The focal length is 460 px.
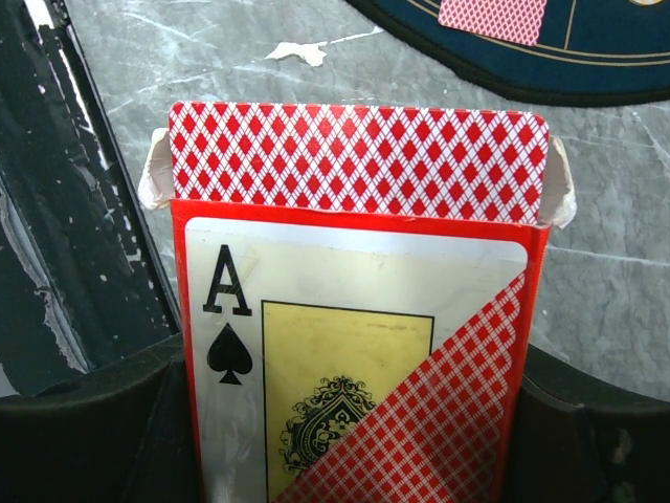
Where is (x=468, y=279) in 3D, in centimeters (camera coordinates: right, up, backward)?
(2.2, -0.5, -7.4)

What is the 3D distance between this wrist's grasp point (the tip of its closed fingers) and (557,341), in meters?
0.25

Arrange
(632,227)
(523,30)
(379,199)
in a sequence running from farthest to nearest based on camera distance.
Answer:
1. (632,227)
2. (523,30)
3. (379,199)

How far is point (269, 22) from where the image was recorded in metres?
0.27

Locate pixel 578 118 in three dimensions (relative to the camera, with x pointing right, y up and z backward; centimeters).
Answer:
(16.0, 8.7, -28.5)

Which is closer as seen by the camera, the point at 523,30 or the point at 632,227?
the point at 523,30

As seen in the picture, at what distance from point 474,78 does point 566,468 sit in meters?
0.26

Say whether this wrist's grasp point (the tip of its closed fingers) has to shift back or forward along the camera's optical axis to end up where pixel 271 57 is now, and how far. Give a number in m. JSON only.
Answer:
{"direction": "forward", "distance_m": 0.125}

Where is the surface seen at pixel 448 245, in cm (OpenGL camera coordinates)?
(1.9, 0.1, -7.4)

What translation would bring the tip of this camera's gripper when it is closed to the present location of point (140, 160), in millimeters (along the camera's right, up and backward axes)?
(-126, 74, -141)

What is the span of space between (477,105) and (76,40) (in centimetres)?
24.2

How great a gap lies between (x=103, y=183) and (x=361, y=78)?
6.84 inches

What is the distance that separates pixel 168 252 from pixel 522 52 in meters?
0.26

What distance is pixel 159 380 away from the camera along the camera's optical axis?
0.275 ft

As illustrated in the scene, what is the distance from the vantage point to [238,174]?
78mm

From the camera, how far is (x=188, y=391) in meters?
0.09

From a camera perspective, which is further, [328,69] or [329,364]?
[328,69]

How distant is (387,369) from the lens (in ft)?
0.27

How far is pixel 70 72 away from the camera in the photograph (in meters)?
0.28

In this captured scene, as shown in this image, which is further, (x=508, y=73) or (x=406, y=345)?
(x=508, y=73)

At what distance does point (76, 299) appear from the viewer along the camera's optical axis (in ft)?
1.03

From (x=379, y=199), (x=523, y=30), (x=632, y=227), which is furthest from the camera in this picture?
(x=632, y=227)

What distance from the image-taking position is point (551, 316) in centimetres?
32.5

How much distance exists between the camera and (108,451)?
66 millimetres

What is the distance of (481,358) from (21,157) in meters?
0.31

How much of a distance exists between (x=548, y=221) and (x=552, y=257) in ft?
0.89

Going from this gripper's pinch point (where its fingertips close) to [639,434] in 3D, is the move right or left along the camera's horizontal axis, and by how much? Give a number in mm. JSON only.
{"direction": "right", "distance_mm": 24}
